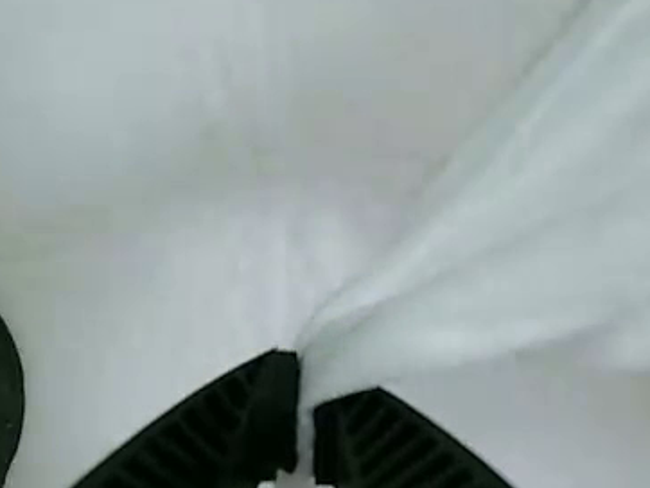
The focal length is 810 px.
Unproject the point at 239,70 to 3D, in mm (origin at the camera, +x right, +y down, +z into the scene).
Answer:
(-27, -56, 263)

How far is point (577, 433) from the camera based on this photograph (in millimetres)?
240

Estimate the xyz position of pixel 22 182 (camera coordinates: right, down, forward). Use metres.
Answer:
(-0.104, -0.021, 0.282)

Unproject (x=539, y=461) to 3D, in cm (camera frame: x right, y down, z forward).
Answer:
(6.5, 6.6, 24.2)

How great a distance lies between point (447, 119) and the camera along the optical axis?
248mm

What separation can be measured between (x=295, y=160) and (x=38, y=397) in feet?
0.398

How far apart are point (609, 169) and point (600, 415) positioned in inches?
2.92

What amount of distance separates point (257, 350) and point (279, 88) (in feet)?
0.277

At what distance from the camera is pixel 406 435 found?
11.1 centimetres

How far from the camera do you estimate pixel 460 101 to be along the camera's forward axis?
0.811 ft

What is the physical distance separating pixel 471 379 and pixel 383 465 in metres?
0.147

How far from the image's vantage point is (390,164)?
0.252 meters

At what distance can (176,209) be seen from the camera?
26.9 cm

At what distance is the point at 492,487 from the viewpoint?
9.8 centimetres

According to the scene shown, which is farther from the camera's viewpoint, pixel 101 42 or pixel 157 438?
pixel 101 42

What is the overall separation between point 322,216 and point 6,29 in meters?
0.128

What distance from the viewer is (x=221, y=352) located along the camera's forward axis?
26.6 cm

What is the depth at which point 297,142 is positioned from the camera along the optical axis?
0.259 metres

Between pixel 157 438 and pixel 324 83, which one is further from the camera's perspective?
pixel 324 83

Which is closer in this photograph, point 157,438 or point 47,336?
point 157,438

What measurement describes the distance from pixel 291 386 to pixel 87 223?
0.168 m
